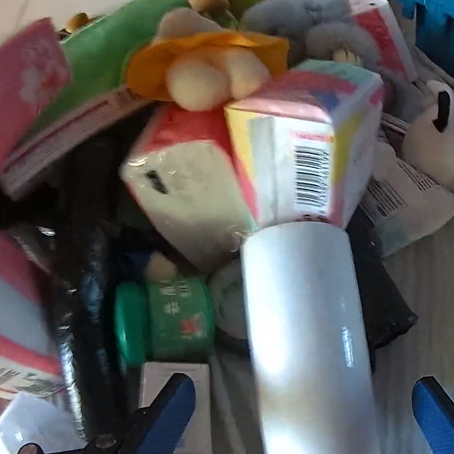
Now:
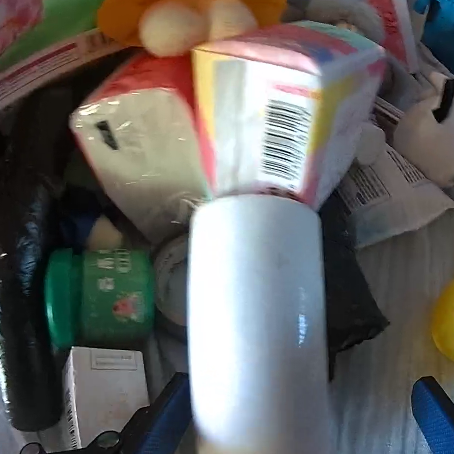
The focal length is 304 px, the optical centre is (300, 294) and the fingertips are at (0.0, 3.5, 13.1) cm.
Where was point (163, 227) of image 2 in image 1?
[212, 256]
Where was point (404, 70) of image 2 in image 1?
[404, 81]
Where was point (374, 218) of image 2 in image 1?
[395, 228]
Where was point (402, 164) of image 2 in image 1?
[414, 174]
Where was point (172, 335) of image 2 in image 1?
[228, 348]
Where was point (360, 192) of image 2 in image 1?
[380, 205]
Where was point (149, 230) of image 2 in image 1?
[199, 261]
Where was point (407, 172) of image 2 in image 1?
[419, 181]
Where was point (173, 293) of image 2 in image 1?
[226, 312]
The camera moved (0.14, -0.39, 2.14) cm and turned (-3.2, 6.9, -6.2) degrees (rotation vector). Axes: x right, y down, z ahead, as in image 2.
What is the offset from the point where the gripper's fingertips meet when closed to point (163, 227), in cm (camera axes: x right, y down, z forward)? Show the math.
Match in image 1: (212, 256)
Lens distortion: too large to triangulate
Depth by eye ≈ 13.1 cm
Right of the camera ≈ -6.5 cm
Down from the camera ≈ -3.2 cm
Offset = (right, down, depth) − fingertips = (-6.5, -3.2, 13.1) − (0.0, 3.5, 13.1) = (-6.5, -6.7, 0.0) cm
Is that point where the fingertips would close? no
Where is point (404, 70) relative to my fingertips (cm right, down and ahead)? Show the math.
Match in image 1: (404, 81)
Lens distortion: too large to triangulate
Depth by eye ≈ 19.5 cm
Right of the camera ≈ 8.9 cm
Down from the camera ≈ -19.1 cm
Offset = (right, down, depth) − fingertips = (8.9, -19.1, 19.5) − (0.0, 3.5, 13.1) = (8.9, -22.6, 6.4) cm
Is that point where the fingertips would close? no
